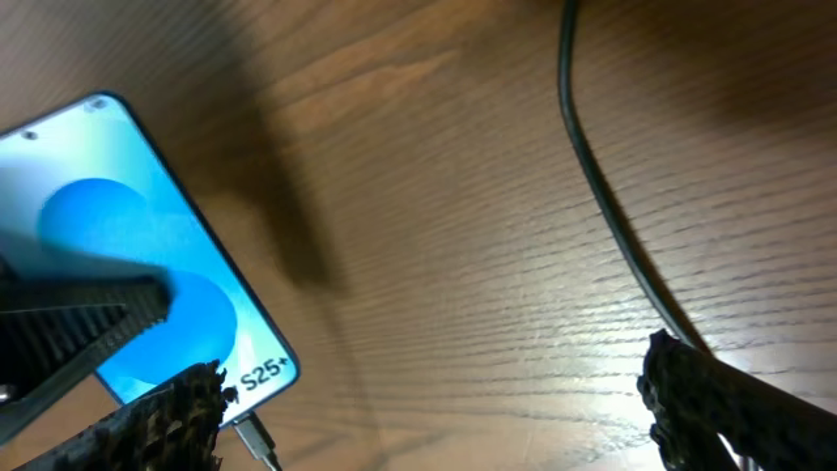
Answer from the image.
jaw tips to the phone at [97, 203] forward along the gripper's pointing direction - 0.086 metres
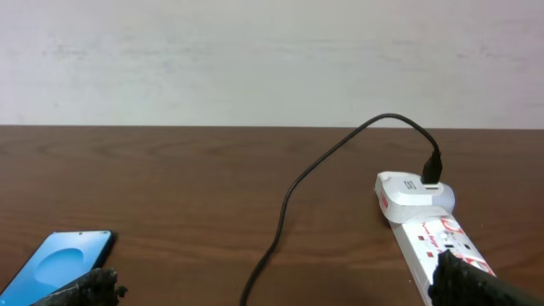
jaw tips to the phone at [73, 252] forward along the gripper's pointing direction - 0.194 metres
